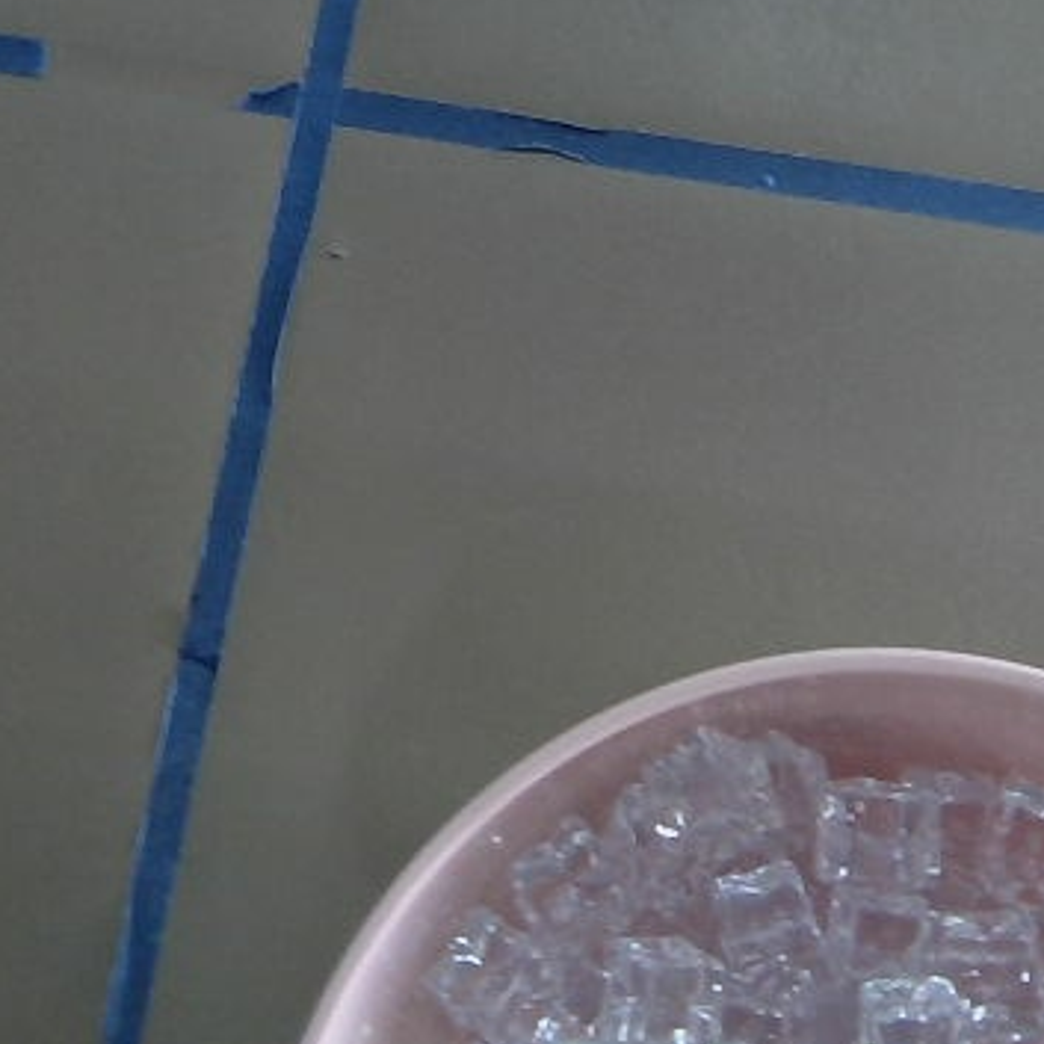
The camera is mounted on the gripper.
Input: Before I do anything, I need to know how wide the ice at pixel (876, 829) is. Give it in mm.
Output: around 23 mm
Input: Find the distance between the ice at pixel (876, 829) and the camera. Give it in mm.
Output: around 267 mm
